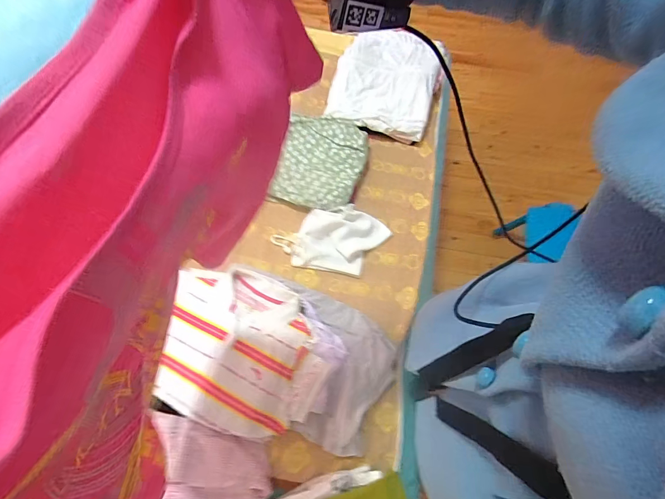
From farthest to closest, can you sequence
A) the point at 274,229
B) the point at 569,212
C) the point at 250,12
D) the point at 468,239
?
the point at 468,239 → the point at 569,212 → the point at 274,229 → the point at 250,12

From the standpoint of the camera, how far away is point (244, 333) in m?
0.748

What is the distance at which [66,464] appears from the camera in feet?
0.639

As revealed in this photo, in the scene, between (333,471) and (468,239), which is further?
(468,239)

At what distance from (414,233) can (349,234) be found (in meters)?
0.173

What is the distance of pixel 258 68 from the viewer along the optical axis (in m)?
0.245

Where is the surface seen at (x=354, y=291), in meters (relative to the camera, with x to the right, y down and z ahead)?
(0.052, 0.098, 0.829)

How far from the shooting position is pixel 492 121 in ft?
5.559

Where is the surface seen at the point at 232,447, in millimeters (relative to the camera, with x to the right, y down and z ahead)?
(-192, 378, 676)

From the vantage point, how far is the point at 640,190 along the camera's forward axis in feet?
0.446

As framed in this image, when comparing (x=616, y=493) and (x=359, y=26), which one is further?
(x=359, y=26)

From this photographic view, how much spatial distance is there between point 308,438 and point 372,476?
137 mm

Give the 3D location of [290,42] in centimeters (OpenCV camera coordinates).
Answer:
(-3.3, -16.1, 26.4)

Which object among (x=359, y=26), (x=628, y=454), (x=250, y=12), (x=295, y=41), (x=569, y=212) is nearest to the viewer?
(x=628, y=454)

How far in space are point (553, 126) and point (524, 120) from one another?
0.144m

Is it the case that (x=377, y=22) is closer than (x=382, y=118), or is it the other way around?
(x=377, y=22)

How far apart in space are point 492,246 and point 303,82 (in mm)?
1300

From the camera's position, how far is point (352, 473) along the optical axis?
2.214ft

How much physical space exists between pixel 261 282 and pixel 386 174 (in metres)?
0.457

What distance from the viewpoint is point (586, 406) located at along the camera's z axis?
0.177 m

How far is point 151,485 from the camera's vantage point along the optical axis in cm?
27.2

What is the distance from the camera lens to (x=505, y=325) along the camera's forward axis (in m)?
0.381

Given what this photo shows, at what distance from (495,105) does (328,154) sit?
125.5 cm
